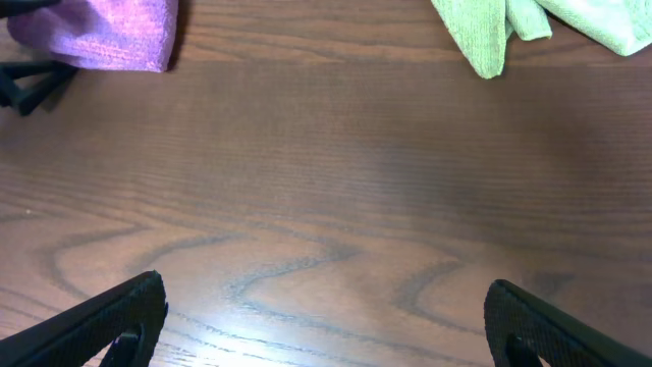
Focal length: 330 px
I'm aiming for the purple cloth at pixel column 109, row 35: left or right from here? left
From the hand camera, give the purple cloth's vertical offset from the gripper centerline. up by 69 mm
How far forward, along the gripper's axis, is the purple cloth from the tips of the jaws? about 291 mm
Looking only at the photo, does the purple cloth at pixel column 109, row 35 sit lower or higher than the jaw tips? higher
